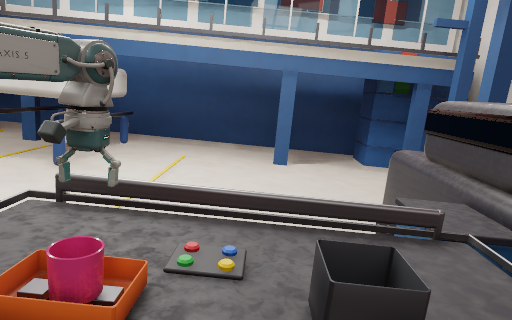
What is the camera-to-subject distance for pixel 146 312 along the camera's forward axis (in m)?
0.579

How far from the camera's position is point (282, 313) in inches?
24.08

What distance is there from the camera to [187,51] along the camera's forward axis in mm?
5965

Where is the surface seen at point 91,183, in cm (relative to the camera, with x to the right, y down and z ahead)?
(-50.6, 7.2, 103.2)

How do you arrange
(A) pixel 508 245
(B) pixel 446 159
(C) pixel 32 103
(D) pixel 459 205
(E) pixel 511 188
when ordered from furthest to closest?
(C) pixel 32 103 → (B) pixel 446 159 → (D) pixel 459 205 → (E) pixel 511 188 → (A) pixel 508 245

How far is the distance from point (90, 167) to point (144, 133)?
3.593 metres

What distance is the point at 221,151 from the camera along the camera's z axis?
7.145m

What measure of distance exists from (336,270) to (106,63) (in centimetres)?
54.0

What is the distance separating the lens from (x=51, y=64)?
45.4cm

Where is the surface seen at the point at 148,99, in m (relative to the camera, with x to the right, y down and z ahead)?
(-2.631, -1.481, 8.211)

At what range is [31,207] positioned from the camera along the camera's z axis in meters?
0.979

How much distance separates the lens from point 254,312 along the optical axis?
607mm

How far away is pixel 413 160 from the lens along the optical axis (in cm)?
289.9

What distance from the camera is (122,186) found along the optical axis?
1.031 meters

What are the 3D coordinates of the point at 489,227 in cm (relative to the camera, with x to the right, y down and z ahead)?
(116.8, 33.8, 167.9)

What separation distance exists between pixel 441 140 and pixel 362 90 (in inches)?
228.75

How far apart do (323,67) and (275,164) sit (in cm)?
195.0

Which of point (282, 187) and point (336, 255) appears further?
point (282, 187)

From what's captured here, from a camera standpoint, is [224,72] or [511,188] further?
[224,72]

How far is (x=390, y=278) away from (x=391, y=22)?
821.5cm

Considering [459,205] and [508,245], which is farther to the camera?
[459,205]

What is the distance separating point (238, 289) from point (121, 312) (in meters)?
0.227

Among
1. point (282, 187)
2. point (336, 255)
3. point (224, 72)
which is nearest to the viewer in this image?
point (336, 255)
